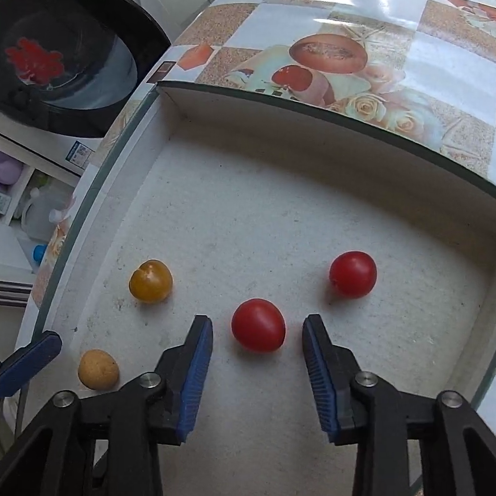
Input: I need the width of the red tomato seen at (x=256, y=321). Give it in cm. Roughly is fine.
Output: Roughly 2 centimetres.
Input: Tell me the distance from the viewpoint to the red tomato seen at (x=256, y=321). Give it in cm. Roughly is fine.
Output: The depth is 11 centimetres.
